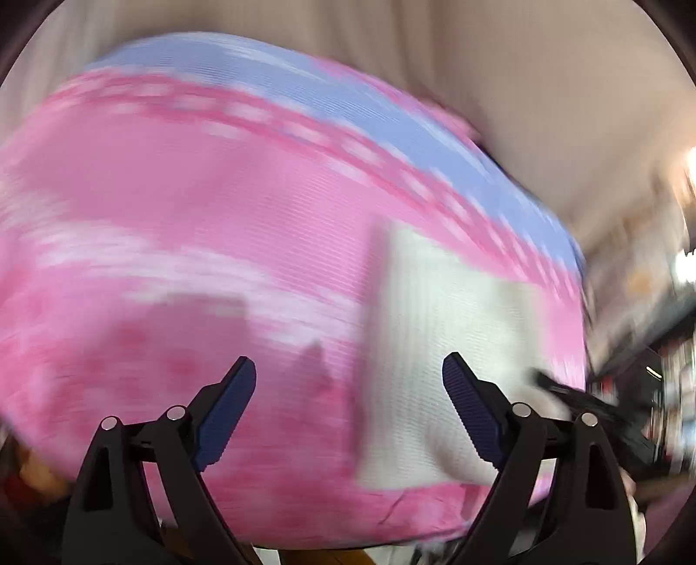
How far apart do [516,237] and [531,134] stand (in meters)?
0.29

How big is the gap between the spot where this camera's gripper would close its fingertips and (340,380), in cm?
13.0

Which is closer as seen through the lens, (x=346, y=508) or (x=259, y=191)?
(x=346, y=508)

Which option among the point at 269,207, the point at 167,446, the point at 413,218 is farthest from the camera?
the point at 413,218

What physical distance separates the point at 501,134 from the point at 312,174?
54.4 centimetres

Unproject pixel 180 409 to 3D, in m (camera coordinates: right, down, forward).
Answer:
(-0.055, 0.041, 0.068)

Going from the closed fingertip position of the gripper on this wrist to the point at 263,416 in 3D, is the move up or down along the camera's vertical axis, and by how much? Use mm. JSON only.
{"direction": "down", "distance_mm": 82}

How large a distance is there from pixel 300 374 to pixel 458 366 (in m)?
0.17

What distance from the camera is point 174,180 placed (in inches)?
9.65

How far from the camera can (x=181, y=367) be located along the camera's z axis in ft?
0.61

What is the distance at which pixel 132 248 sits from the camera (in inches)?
7.87

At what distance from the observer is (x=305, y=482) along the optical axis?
0.628ft

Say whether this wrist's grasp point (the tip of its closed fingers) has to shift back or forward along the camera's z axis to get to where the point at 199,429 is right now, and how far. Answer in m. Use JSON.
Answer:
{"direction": "back", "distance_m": 0.068}

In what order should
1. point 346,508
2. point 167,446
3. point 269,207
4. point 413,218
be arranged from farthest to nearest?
point 413,218 → point 269,207 → point 346,508 → point 167,446

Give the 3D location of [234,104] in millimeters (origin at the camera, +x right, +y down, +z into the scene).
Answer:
(-178, -279, 325)

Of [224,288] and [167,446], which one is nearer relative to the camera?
[167,446]

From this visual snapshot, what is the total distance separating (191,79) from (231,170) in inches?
10.52

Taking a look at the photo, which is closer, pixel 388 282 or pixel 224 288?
pixel 224 288

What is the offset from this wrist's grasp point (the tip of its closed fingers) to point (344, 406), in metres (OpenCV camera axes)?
(-0.003, 0.084, 0.106)

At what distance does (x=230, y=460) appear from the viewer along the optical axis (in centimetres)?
17.4

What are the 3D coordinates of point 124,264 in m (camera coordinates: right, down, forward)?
(-0.216, -0.017, 0.192)

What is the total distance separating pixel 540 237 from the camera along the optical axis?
22.89 inches

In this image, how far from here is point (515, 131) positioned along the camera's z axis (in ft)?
1.66

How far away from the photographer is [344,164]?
36.8 cm

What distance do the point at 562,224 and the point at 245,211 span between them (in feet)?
2.95

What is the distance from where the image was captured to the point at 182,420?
0.206 ft

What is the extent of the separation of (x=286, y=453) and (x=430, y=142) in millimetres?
593
